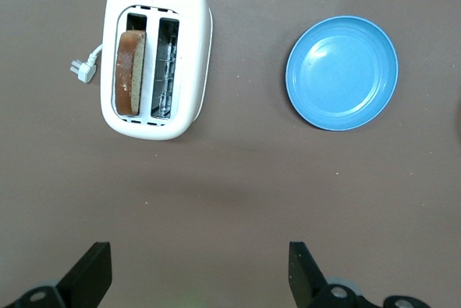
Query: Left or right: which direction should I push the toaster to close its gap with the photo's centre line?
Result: Right.
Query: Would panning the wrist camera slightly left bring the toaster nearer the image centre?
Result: Yes.
